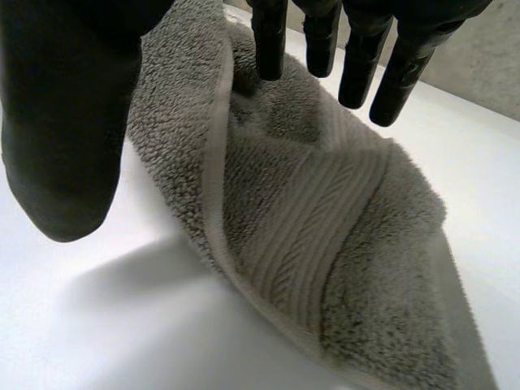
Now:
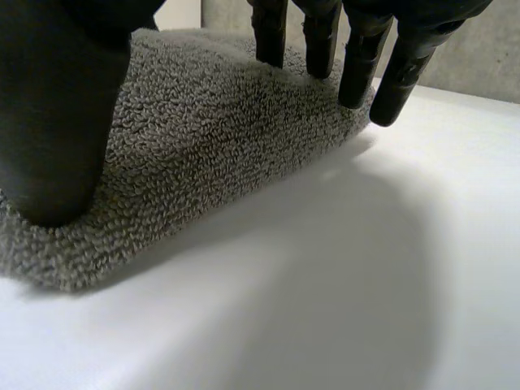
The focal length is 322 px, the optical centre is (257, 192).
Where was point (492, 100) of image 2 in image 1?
[459, 98]
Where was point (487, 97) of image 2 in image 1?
[457, 95]
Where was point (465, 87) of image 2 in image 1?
[442, 83]
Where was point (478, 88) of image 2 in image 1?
[451, 86]
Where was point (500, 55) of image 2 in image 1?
[473, 61]
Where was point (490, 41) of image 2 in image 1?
[468, 47]
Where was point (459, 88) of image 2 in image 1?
[436, 84]
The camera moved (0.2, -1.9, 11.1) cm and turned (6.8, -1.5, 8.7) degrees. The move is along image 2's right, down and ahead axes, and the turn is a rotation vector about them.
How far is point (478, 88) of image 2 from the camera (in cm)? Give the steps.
Same point in image 1: (451, 86)
Lens distortion: small
Corrected for the turn = (451, 86) rotated by (-6.8, 1.5, -8.7) degrees = (440, 98)
Shift in x = 440 - 478 = -38 px
Pixels from centre = 440 - 257 = 183 px
Depth = (focal length * move right - pixels from centre * move ahead) / shift = (322 * 0.2 - 183 * 11.1) / (-38) = (64.4 - 2031.3) / (-38) = -1966.9 / (-38) = 51.8 cm
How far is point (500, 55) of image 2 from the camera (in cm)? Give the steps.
Same point in image 1: (473, 61)
Lens distortion: small
Corrected for the turn = (473, 61) rotated by (-6.8, 1.5, -8.7) degrees = (456, 71)
Shift in x = 456 - 500 = -44 px
Pixels from centre = 456 - 257 = 199 px
Depth = (focal length * move right - pixels from centre * move ahead) / shift = (322 * 0.2 - 199 * 11.1) / (-44) = (64.4 - 2208.9) / (-44) = -2144.5 / (-44) = 48.7 cm
